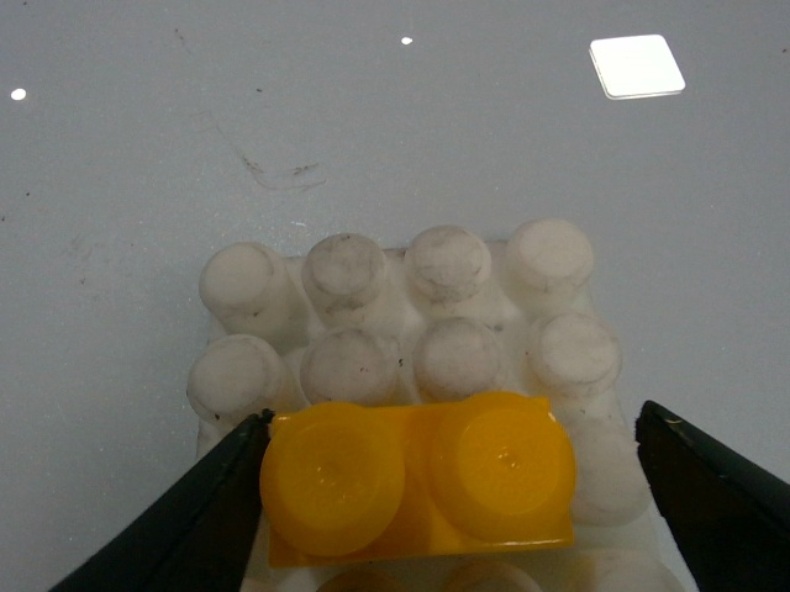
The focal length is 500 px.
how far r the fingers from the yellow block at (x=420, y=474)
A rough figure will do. Close to 15 mm.
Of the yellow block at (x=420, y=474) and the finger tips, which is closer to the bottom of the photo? The yellow block at (x=420, y=474) is closer to the bottom edge than the finger tips.
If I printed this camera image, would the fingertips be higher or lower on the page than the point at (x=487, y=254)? In the camera image, the fingertips appear lower than the point at (x=487, y=254).
